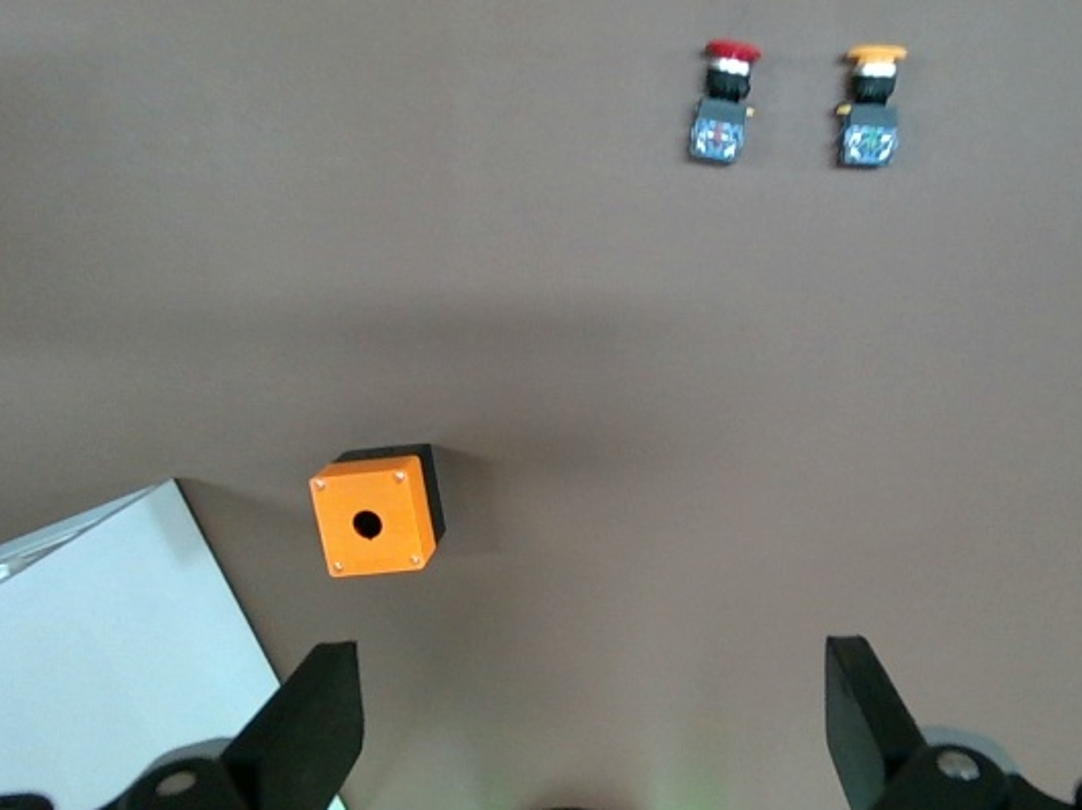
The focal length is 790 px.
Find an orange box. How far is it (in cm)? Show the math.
Location: (379, 514)
Endpoints: (317, 521), (438, 502)
Size in pixels = √((438 − 317)² + (521 − 502)²) = 122 px
Actual size ≈ 8.7 cm
Distance = focal length × actual size ÷ size in pixels = 790 × 8.7 ÷ 122 = 56.3 cm
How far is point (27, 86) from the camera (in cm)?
56.8
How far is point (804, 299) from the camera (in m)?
0.589
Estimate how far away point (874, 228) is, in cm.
57.7
